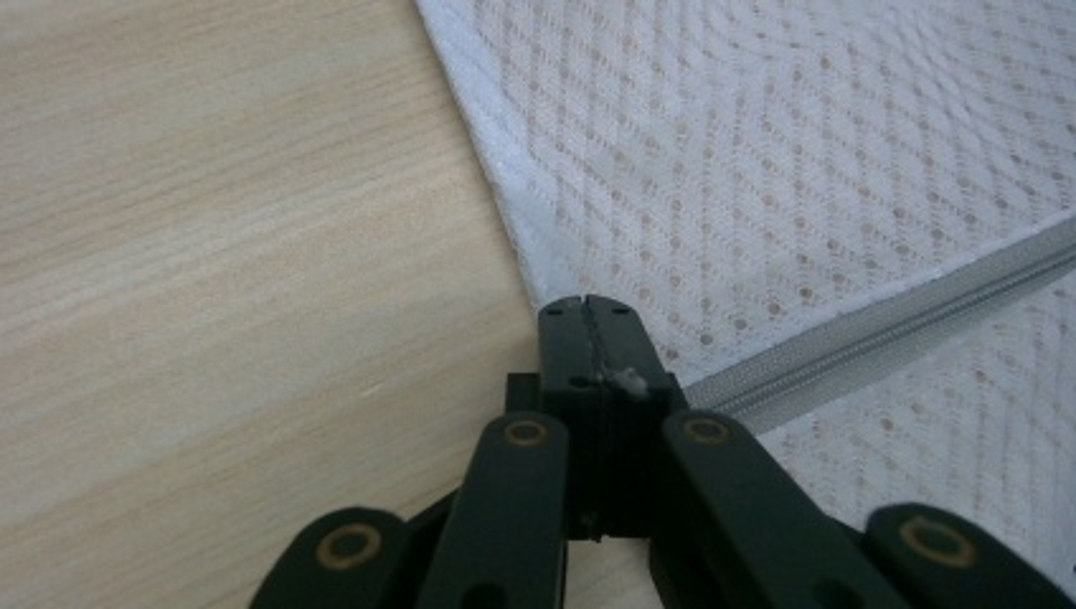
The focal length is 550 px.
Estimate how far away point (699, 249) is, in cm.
12.5
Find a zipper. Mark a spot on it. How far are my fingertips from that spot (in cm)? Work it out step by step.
Where the fingertips would meet: at (585, 341), depth ≈ 11.4 cm
Zipper: at (876, 336), depth ≈ 13.1 cm
Forward = object depth - fingertip depth = 13.1 - 11.4 = 1.7 cm
Right of the fingertips ≈ 7.2 cm
Down from the fingertips ≈ 0.0 cm
Total distance = sqrt(forward^2 + right^2 + down^2) = sqrt(1.7^2 + 7.2^2 + 0.0^2) = 7.4 cm
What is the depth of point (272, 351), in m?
0.106
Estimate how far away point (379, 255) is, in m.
0.112
